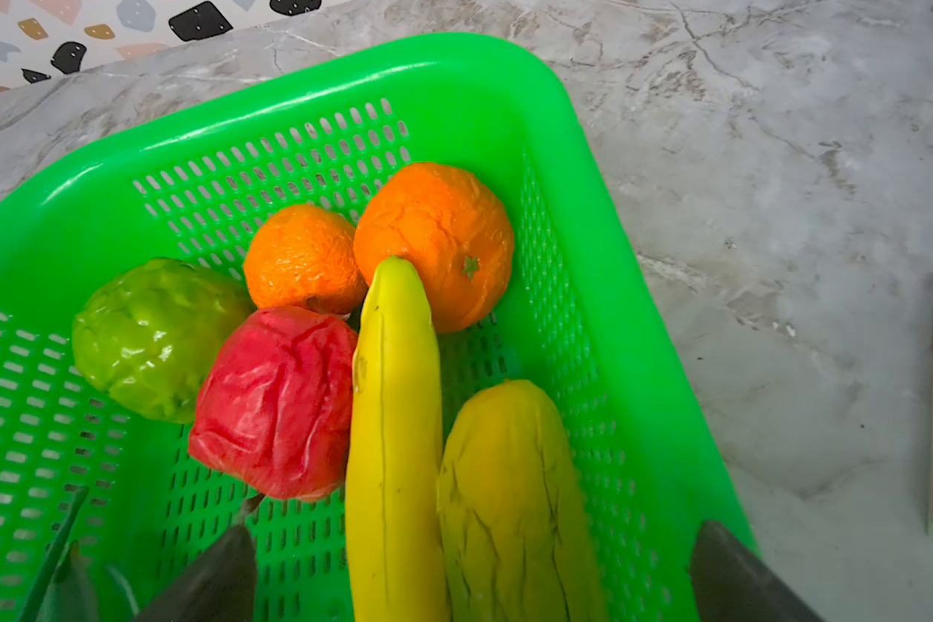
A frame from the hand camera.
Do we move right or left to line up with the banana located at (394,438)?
Left

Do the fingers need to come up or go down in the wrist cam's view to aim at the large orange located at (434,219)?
Up

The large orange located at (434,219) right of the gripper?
No

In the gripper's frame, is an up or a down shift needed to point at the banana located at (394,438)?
Down

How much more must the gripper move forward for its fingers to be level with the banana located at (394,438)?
7cm

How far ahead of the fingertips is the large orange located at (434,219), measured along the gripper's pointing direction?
12cm

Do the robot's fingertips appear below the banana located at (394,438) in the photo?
Yes

